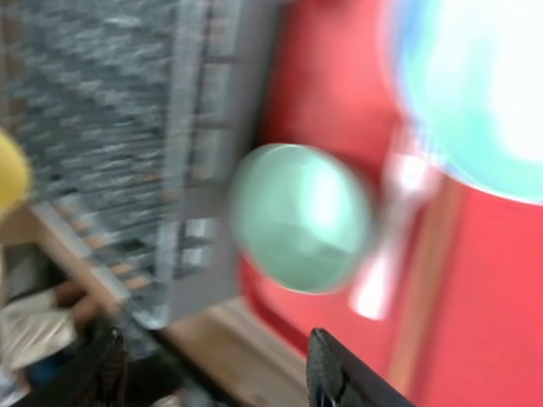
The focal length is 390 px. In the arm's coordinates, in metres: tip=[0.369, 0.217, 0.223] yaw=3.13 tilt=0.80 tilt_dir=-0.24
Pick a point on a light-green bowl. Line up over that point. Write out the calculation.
Light-green bowl: pixel (302, 216)
Spot straight below the gripper: (464, 195)
Offset right in the picture ≈ -0.122 m
Offset up in the picture ≈ -0.041 m
Picture right, in the arm's axes = (cos(yaw), sin(yaw)) = (cos(3.13), sin(3.13)) = (-1.000, 0.012)
Picture up, in the arm's axes = (-sin(yaw), cos(yaw)) = (-0.012, -1.000)
Move = offset right × picture right + offset up × picture up = -0.122 × (-1.000, 0.012) + (-0.041) × (-0.012, -1.000) = (0.122, 0.040) m
New position = tip + move = (0.369, 0.217) + (0.122, 0.040) = (0.491, 0.257) m
Distance to move = √(0.122² + 0.040²) = 0.128 m
Lined up before the move (within 0.02 m)? 0.128 ≥ 0.02, so no
